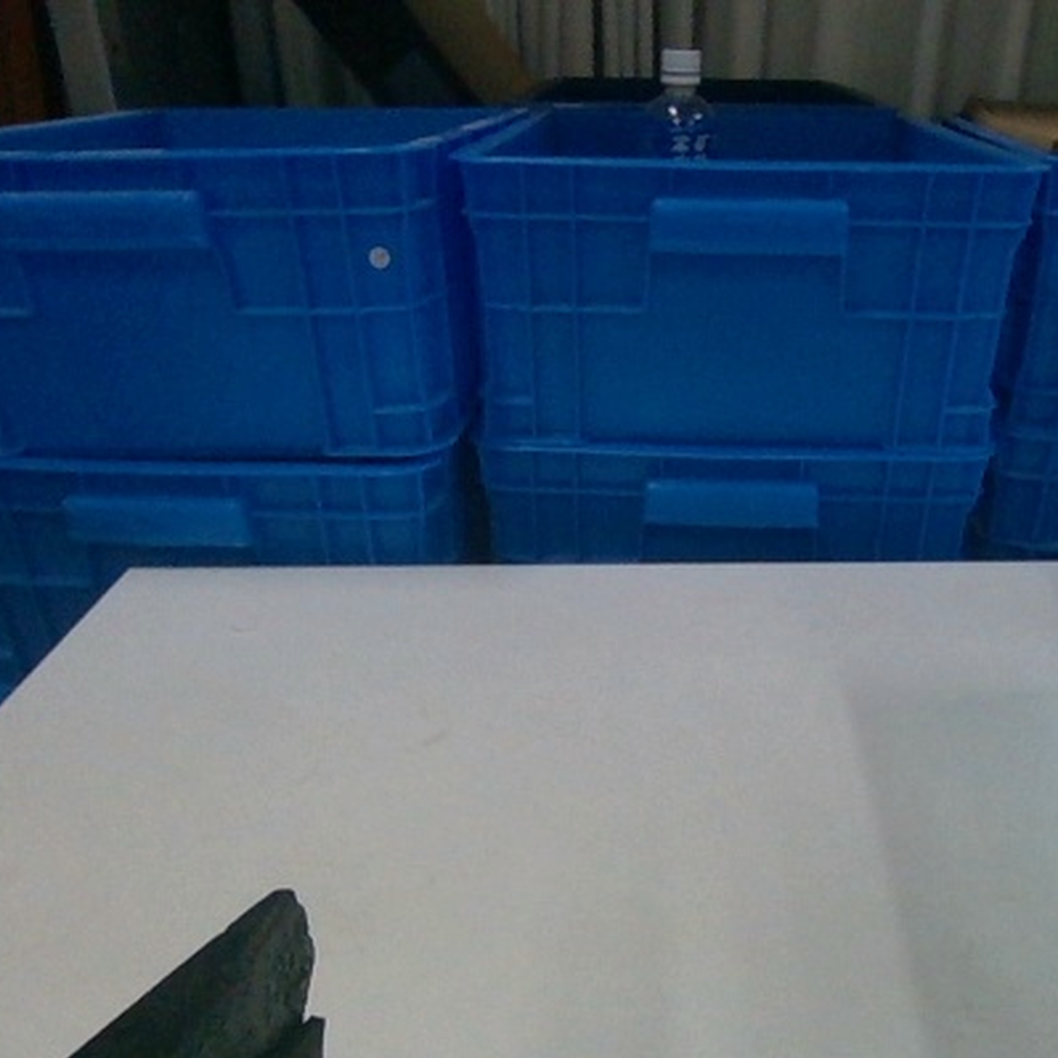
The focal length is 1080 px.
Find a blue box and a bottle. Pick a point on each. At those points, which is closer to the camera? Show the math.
Blue box: pixel (794, 290), depth: about 59.6 cm
Bottle: pixel (682, 117), depth: about 83.5 cm
Compare the depths: 59.6 < 83.5
Closer: blue box
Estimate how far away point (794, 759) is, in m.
0.463
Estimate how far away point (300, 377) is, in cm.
57.9
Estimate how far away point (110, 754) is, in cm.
46.3
